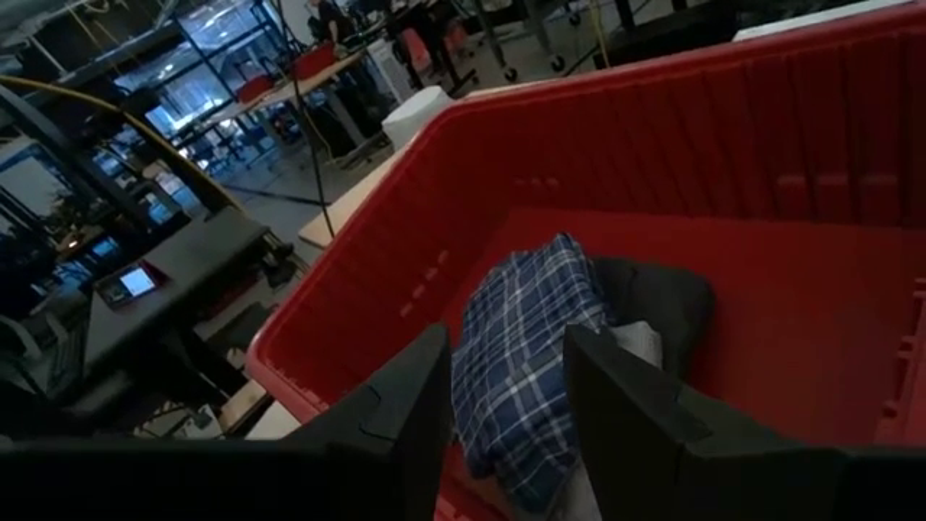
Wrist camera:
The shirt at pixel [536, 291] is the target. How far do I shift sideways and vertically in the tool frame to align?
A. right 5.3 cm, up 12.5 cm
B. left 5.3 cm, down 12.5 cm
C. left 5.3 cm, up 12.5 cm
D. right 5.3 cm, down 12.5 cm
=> D.
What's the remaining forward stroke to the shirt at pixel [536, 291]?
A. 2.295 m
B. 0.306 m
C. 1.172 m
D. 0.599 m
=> B.
